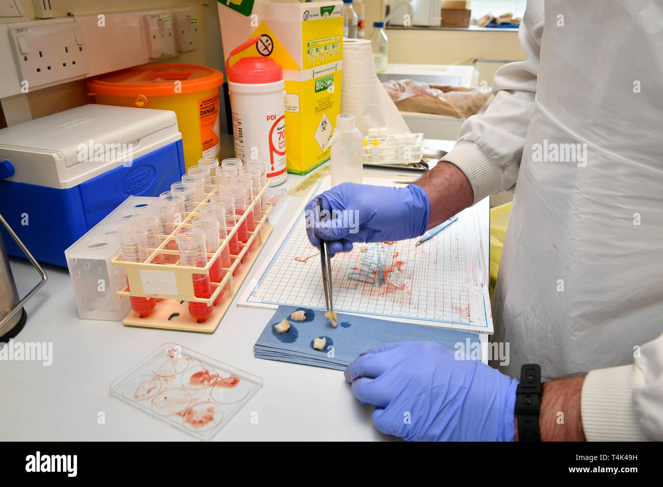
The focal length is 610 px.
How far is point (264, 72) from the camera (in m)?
0.988
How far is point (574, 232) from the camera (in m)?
0.694
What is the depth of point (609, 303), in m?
0.685
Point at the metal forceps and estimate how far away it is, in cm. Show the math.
Location: (325, 262)
Endpoints: (319, 197), (329, 310)
Size in the image = √((329 - 319)² + (310 - 197)²) = 113 px
True size ≈ 13.9 cm
Distance = focal length · true size / size in the image = 610 · 13.9 / 113 = 75.0 cm
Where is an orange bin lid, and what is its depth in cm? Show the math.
Location: (156, 80)
Endpoints: (87, 85), (223, 76)
Size in the image = √((223 - 87)² + (85 - 76)²) = 136 px
True size ≈ 21.6 cm
Distance = focal length · true size / size in the image = 610 · 21.6 / 136 = 96.9 cm
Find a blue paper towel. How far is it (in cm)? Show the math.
Location: (343, 337)
Endpoints: (256, 342), (477, 334)
Size in the image = √((477 - 256)² + (342 - 334)²) = 221 px
True size ≈ 25.1 cm
Distance = focal length · true size / size in the image = 610 · 25.1 / 221 = 69.3 cm
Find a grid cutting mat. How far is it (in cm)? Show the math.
Location: (386, 277)
Endpoints: (258, 273), (485, 281)
Size in the image = √((485 - 258)² + (281 - 273)²) = 227 px
True size ≈ 29.9 cm
Distance = focal length · true size / size in the image = 610 · 29.9 / 227 = 80.3 cm
